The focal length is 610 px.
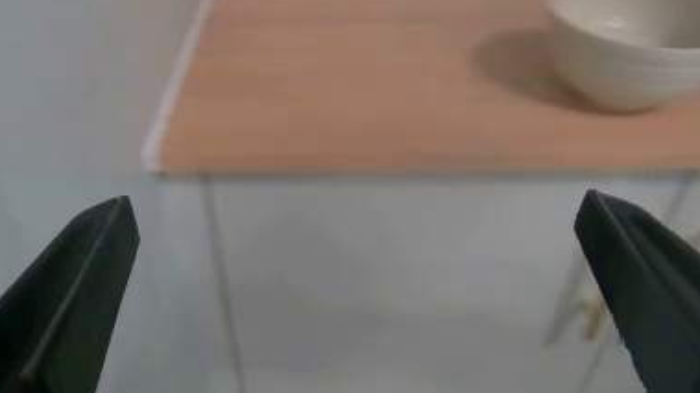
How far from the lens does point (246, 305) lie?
569 millimetres

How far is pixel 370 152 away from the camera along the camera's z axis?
459mm

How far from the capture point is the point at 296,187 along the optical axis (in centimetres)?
47.5

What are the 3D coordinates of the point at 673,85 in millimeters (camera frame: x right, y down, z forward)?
(247, -84, 479)

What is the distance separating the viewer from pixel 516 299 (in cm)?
57.4

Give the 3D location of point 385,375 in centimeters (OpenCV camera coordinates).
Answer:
(3.9, 20.0, 65.8)

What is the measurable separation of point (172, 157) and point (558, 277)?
355 mm

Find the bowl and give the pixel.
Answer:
(645, 37)

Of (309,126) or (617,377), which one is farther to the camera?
(617,377)

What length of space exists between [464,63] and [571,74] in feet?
0.341

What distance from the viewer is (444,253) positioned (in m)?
0.529

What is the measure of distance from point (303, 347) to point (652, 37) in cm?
44.3

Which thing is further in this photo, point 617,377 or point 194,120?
point 617,377

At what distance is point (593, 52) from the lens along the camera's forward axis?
48.4 centimetres

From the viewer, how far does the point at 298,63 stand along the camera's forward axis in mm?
561

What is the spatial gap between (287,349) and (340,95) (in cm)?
27.2

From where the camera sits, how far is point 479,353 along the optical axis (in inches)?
24.88
